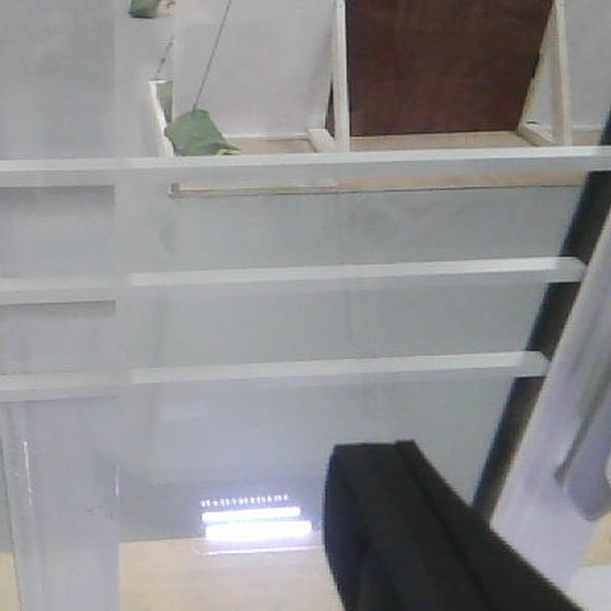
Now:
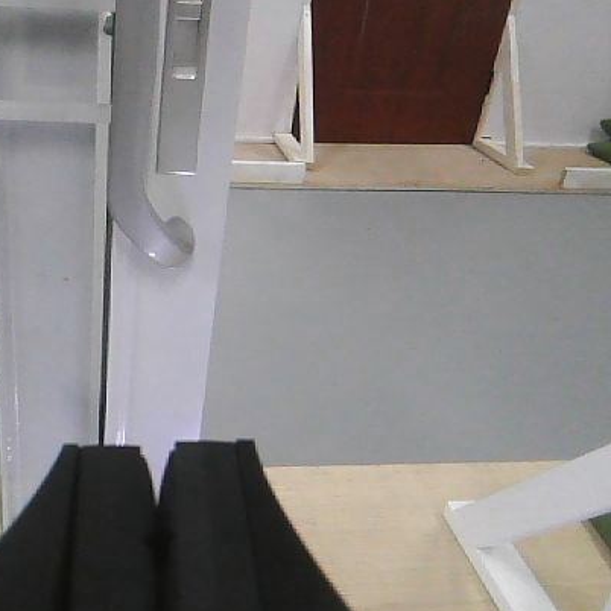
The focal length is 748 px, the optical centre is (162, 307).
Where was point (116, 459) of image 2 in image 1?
on the gripper
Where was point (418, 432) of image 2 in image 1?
hidden
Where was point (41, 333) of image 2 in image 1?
[65, 562]
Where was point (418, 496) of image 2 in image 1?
hidden
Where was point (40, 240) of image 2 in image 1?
[60, 484]
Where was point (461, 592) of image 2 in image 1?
out of view
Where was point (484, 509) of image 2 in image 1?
hidden
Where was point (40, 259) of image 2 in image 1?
[60, 499]
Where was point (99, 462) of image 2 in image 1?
on the gripper
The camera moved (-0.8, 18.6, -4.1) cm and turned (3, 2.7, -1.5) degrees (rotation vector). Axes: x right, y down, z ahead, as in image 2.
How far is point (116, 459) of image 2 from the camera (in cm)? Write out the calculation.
In image 1: it moves with the camera, so can't triangulate
Depth by eye ~ 11.0 cm
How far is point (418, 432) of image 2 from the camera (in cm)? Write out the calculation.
In image 1: hidden, so can't triangulate
Depth by eye ~ 157.4 cm
